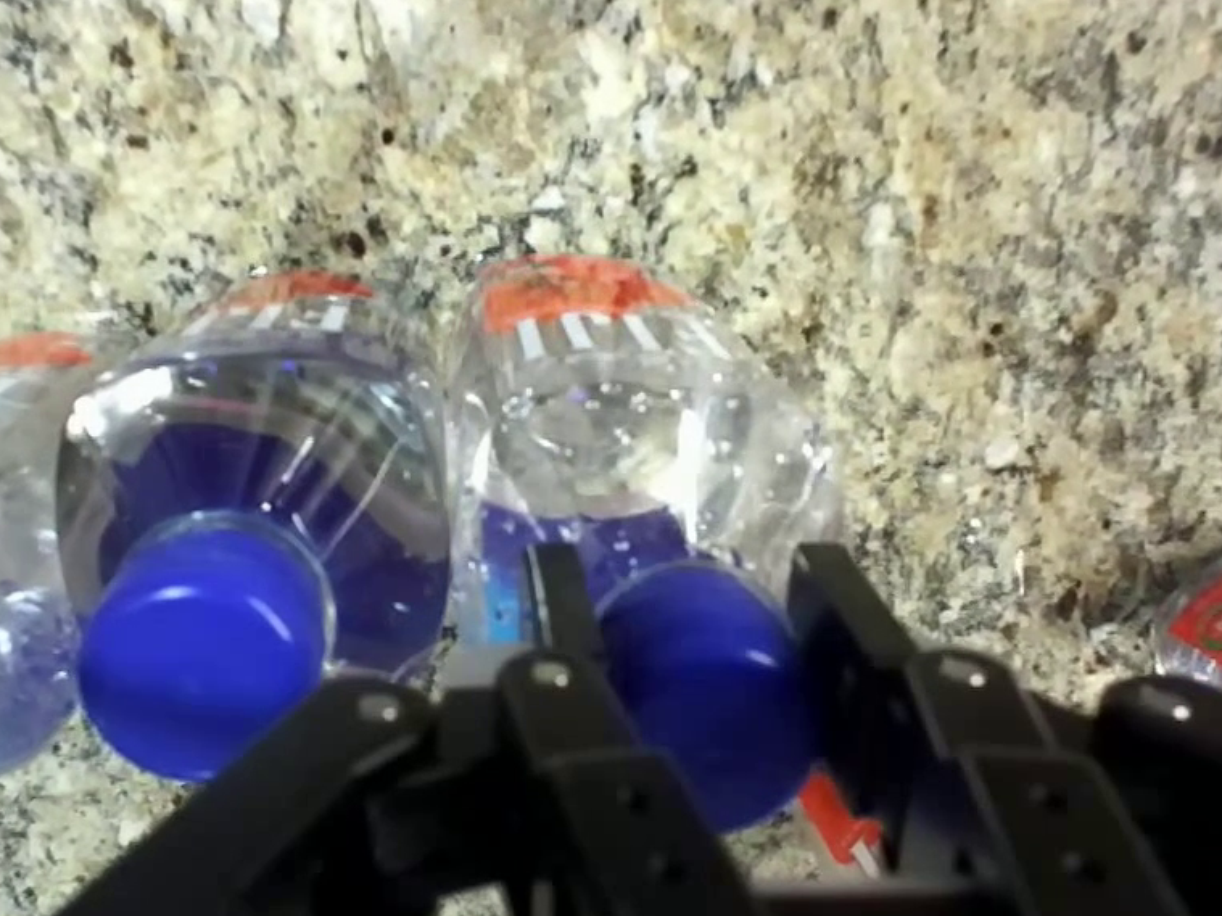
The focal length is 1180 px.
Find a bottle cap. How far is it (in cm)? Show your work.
Location: (707, 683)
Endpoints: (653, 572), (782, 805)
Size in pixels = √((782 - 653)² + (805 - 572)²) = 266 px
Actual size ≈ 3.4 cm
Distance = focal length × actual size / size in pixels = 1180 × 3.4 / 266 = 15.1 cm
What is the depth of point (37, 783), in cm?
34.8
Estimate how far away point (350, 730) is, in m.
0.115
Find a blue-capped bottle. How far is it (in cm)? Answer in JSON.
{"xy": [256, 525], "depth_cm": 16.1}
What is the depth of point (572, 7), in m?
0.292
